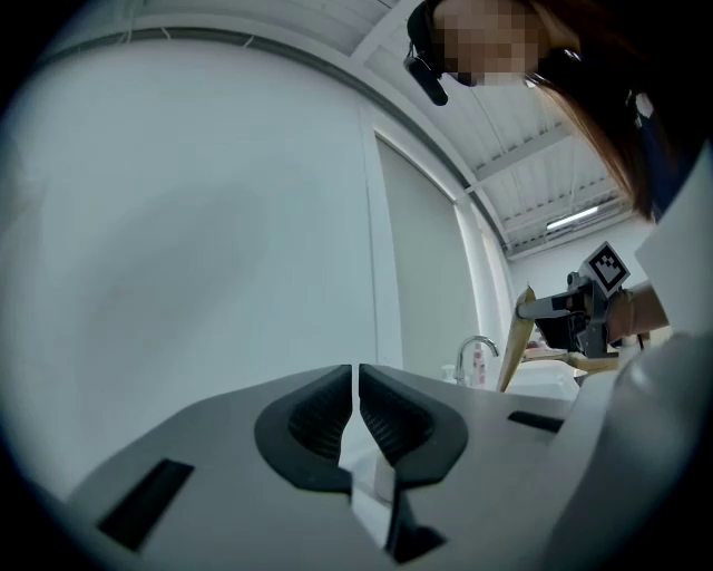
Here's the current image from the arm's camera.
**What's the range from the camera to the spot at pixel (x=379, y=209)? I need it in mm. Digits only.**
620

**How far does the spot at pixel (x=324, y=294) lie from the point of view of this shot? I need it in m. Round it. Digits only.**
0.38

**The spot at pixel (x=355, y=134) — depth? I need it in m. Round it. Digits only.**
0.74

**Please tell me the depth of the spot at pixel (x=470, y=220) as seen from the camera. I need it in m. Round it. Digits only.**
1.98

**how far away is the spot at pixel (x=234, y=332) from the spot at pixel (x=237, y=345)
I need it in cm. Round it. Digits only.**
2

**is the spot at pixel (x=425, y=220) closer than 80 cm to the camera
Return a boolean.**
False

